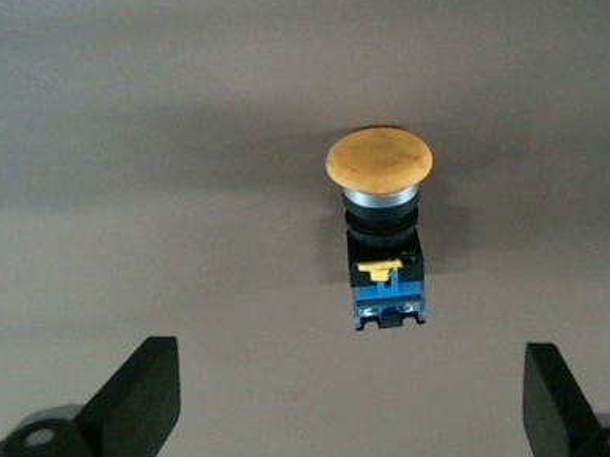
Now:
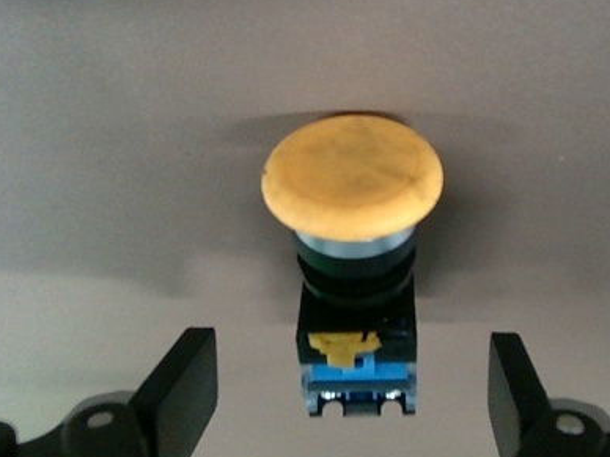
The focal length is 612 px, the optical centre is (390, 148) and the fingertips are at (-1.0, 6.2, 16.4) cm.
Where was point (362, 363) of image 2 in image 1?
[390, 284]
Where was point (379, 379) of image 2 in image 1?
[401, 295]
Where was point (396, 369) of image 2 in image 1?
[412, 287]
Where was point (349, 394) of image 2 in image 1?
[382, 311]
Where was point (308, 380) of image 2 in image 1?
[356, 300]
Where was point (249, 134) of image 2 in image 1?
[308, 145]
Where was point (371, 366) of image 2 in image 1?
[396, 285]
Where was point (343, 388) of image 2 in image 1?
[378, 305]
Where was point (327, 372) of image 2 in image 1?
[368, 293]
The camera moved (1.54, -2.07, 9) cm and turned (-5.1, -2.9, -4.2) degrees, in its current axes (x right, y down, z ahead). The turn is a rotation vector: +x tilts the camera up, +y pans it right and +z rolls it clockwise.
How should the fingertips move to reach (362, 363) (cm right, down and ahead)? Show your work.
Same point in image 1: (390, 284)
Lens distortion: small
Corrected for the turn = (390, 284) rotated by (5.1, 2.9, 4.2) degrees = (413, 229)
Disparity in y = 229 - 363 = -134 px
Pixels from centre = 229 - 148 = 81 px
Depth = (focal length · move down - pixels from centre · move ahead) / disparity = (612 · (-2.07) - 81 · 9) / (-134) = (-1266.84 - 729) / (-134) = -1995.84 / (-134) = 14.9 cm
Right of the camera = (x - centre x) · depth / focal length = (362 - 390) · 14.9 / 612 = -0.7 cm
Down from the camera = (y - centre y) · depth / focal length = (363 - 148) · 14.9 / 612 = 5.2 cm
Offset = (right, down, depth) - fingertips = (-0.7, 5.2, 14.9) - (-1.0, 6.2, 16.4) = (0.3, -1.0, -1.5) cm
Between the fingers? maybe
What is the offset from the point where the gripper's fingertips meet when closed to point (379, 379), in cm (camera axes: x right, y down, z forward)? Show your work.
Same point in image 1: (401, 295)
Lens distortion: small
Corrected for the turn = (401, 295) rotated by (5.1, 2.9, 4.2) degrees = (423, 240)
Disparity in y = 240 - 379 = -139 px
Pixels from centre = 240 - 148 = 92 px
Depth = (focal length · move down - pixels from centre · move ahead) / disparity = (612 · (-2.07) - 92 · 9) / (-139) = (-1266.84 - 828) / (-139) = -2094.84 / (-139) = 15.1 cm
Right of the camera = (x - centre x) · depth / focal length = (379 - 390) · 15.1 / 612 = -0.3 cm
Down from the camera = (y - centre y) · depth / focal length = (379 - 148) · 15.1 / 612 = 5.7 cm
Offset = (right, down, depth) - fingertips = (-0.3, 5.7, 15.1) - (-1.0, 6.2, 16.4) = (0.7, -0.5, -1.3) cm
Between the fingers? yes
